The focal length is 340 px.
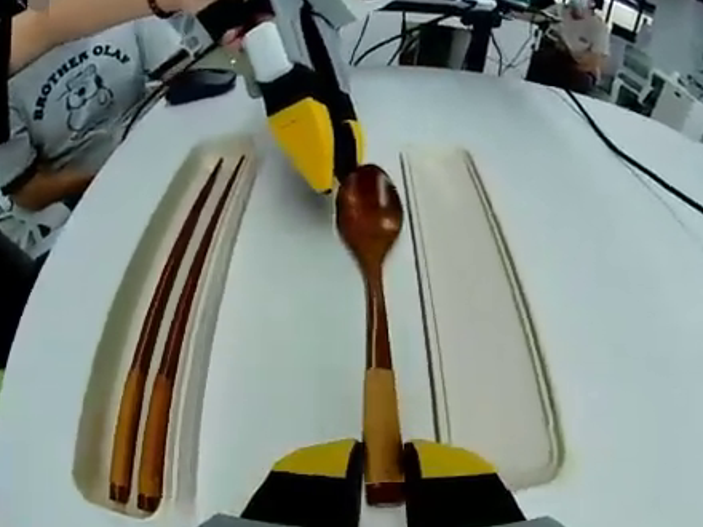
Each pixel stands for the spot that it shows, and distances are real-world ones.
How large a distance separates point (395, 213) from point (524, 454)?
138 millimetres

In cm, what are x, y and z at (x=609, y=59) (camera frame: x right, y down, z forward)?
(165.9, -144.2, 145.0)

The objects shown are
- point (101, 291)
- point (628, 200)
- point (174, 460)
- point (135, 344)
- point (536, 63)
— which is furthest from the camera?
point (536, 63)

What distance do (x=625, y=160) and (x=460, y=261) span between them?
0.988ft

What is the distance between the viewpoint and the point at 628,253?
18.5cm

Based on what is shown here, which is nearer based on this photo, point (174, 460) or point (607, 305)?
point (174, 460)

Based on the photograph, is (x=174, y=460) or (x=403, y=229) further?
(x=403, y=229)

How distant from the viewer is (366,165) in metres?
0.19

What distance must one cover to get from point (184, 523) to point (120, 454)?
0.133ft

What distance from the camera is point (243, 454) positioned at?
11.3cm

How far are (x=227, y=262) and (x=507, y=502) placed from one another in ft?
0.56

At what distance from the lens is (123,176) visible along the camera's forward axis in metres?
0.25

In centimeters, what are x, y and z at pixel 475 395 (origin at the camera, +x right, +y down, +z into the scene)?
(5.2, 5.6, 12.8)

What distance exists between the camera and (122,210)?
0.712 ft

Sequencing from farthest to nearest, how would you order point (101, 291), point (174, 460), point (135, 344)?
point (101, 291)
point (135, 344)
point (174, 460)

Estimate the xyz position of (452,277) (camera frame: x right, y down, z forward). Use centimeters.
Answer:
(5.3, 0.7, 17.0)

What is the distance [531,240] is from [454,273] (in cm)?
6.4

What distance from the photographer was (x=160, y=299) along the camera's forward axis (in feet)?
0.52

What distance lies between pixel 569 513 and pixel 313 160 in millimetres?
200

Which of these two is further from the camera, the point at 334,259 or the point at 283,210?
the point at 283,210

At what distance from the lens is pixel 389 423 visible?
117 millimetres

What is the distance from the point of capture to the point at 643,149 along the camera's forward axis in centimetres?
32.0

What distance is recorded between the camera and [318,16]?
18.0 centimetres
